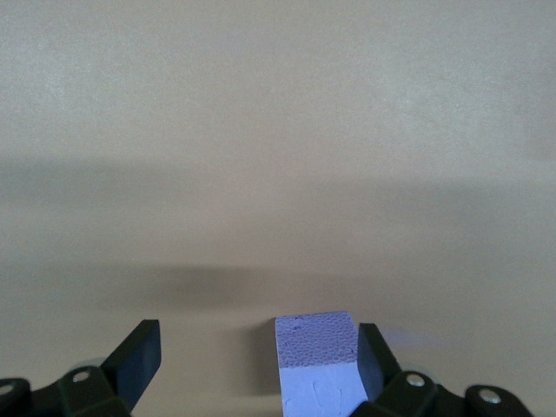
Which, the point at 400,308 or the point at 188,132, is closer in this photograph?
the point at 188,132

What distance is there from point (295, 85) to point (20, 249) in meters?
0.228

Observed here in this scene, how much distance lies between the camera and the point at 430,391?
0.330ft

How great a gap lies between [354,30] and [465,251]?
18.2cm

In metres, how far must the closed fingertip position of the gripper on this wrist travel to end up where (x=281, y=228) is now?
0.099

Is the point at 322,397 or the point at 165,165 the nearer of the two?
the point at 322,397

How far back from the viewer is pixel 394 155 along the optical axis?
0.792 ft

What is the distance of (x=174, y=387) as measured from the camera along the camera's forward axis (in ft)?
0.896

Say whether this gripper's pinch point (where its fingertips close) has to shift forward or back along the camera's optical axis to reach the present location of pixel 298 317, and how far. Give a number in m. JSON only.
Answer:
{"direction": "forward", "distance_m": 0.098}

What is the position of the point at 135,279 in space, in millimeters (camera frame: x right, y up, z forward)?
(-109, -50, 251)

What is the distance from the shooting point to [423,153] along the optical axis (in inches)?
9.53

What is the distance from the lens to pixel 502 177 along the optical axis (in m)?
0.249

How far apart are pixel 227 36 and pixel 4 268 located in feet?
0.752

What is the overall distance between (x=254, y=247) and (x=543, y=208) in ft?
0.733

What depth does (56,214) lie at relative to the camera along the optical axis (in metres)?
0.236

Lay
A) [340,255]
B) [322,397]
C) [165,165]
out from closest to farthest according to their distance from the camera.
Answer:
[322,397] → [165,165] → [340,255]

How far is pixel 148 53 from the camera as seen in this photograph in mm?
217

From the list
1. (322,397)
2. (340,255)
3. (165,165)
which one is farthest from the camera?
(340,255)

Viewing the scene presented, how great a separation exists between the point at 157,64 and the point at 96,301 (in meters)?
0.178

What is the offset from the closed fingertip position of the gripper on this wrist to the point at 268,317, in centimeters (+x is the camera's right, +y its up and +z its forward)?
(0.0, -2.0, 10.0)

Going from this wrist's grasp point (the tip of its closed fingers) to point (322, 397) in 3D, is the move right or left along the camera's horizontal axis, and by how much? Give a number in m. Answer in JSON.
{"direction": "right", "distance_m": 0.037}

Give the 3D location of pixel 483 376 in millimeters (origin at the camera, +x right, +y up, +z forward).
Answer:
(174, -141, 287)

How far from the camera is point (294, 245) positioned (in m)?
0.252

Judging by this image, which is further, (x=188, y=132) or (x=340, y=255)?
(x=340, y=255)

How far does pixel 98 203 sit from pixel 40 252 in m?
0.058

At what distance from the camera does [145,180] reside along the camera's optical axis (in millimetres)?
235

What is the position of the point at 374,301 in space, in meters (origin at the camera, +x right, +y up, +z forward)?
(0.074, -0.071, 0.266)
